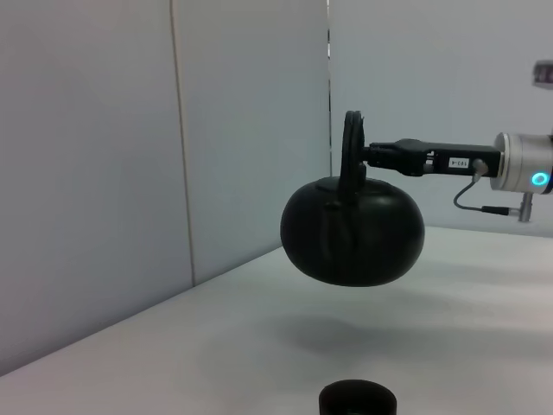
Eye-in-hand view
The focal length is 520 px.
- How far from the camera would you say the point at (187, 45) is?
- 25.3 inches
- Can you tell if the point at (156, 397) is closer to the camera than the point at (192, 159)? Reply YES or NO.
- YES
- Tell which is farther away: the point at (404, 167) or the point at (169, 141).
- the point at (169, 141)
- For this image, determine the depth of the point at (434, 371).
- 17.4 inches
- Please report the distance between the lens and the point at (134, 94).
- 22.8 inches
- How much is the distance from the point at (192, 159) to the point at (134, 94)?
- 4.6 inches
